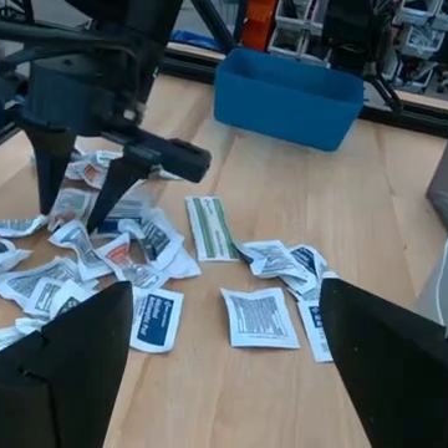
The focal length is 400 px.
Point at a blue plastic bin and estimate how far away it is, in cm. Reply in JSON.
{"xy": [290, 100], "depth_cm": 48.4}
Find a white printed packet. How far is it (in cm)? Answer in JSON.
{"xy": [157, 305], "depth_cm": 28.5}
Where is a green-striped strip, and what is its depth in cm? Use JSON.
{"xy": [197, 200], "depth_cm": 38.8}
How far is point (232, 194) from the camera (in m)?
0.409
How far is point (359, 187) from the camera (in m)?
0.454
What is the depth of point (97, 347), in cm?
7.8
